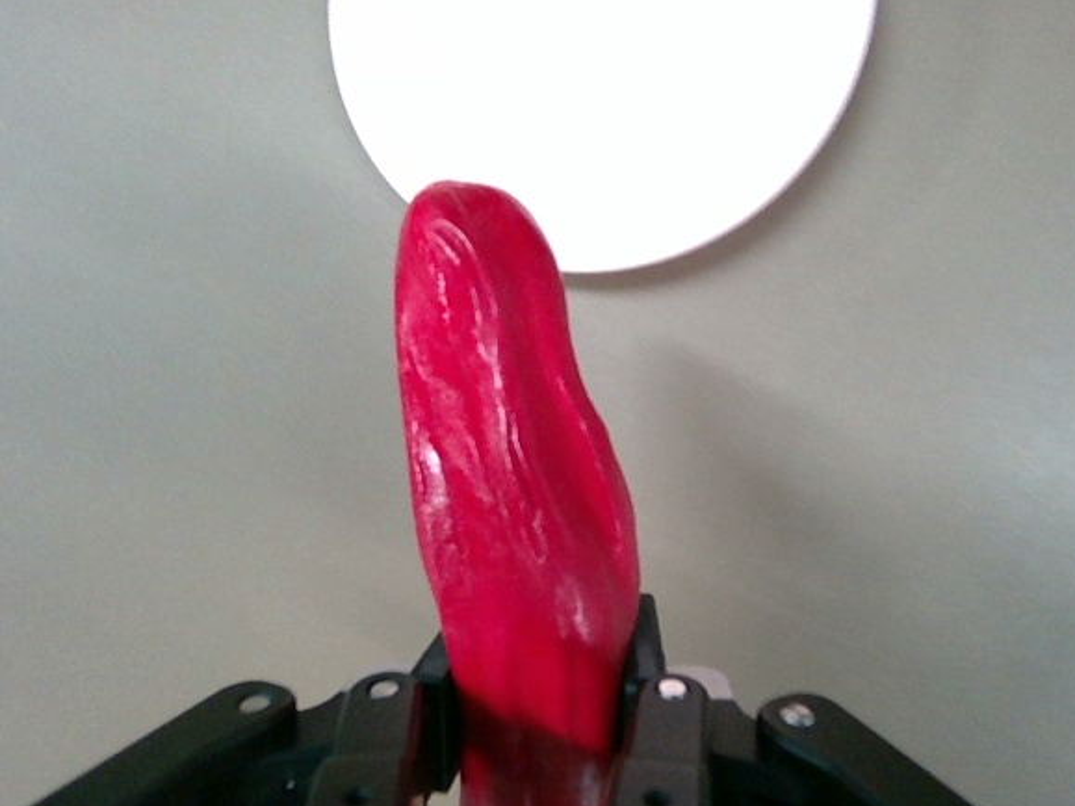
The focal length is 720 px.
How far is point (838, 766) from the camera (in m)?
0.098
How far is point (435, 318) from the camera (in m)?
0.112
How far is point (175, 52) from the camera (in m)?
0.312
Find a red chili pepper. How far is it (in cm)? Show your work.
Location: (522, 502)
Endpoints: (417, 519), (626, 489)
Apparent size = √((626 − 417)² + (519 − 489)²) = 211 px
Physical size ≈ 3.5 cm
Distance from the camera = focal length × physical size / apparent size = 720 × 3.5 / 211 = 11.9 cm
